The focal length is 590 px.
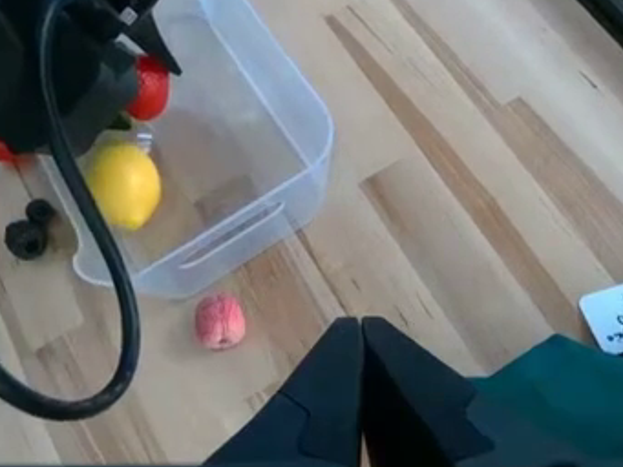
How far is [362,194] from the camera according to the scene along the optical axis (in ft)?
1.189

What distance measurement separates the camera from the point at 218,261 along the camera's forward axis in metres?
0.337

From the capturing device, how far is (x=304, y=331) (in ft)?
1.106

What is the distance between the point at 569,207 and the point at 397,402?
1.010 ft

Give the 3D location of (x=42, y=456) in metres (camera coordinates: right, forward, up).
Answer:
(-0.149, 0.325, -0.124)

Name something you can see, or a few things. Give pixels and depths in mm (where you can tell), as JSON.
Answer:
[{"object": "clear tupperware", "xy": [260, 128]}, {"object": "pink fruit", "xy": [221, 321], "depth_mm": 329}, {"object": "dark berry", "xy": [41, 234], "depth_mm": 361}]

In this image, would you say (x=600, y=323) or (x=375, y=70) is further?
(x=375, y=70)

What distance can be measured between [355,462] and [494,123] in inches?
13.39

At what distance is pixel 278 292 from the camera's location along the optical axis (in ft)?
1.134

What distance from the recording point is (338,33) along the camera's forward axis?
402 millimetres

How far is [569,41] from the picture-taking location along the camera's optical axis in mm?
385

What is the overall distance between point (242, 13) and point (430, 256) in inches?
7.81

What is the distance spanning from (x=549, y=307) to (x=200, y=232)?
0.206 metres

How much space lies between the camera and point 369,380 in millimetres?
86

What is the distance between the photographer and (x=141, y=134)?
38.6cm

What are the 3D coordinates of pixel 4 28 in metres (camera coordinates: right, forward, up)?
(-0.092, 0.176, 0.061)

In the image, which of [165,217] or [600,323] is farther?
[165,217]

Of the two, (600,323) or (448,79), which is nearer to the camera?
(600,323)
